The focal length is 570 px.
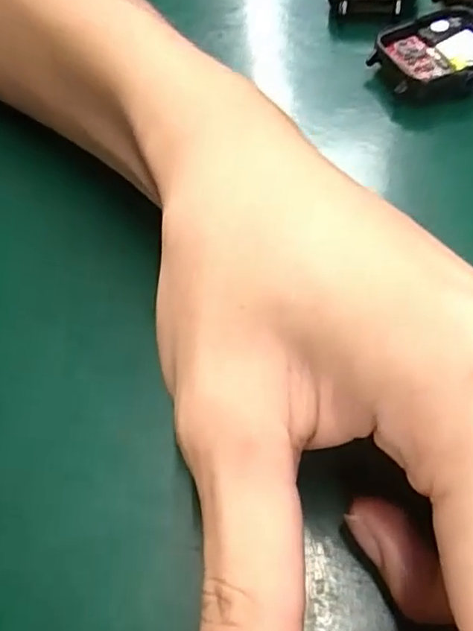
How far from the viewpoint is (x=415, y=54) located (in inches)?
9.27

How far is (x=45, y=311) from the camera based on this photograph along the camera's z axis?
7.70 inches

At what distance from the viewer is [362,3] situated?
25.7 centimetres

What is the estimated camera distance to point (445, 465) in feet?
0.283

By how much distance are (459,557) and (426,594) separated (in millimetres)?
39

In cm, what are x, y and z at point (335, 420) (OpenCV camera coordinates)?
(1.9, 2.0, 10.5)

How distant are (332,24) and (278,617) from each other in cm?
24.7

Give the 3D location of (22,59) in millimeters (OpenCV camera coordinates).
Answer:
(-68, -79, 198)

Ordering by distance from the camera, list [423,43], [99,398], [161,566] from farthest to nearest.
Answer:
[423,43]
[99,398]
[161,566]

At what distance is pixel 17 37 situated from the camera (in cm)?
19.6

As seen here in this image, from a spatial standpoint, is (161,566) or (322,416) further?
(161,566)

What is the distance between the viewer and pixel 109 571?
0.141 meters

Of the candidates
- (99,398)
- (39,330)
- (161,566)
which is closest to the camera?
(161,566)

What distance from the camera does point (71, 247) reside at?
0.683 ft

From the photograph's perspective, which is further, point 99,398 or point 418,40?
point 418,40

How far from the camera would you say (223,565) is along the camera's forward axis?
99 millimetres

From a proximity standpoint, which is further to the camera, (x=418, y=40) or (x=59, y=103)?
(x=418, y=40)

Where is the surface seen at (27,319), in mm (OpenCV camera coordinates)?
(-70, 3, 195)

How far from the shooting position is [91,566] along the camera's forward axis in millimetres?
142
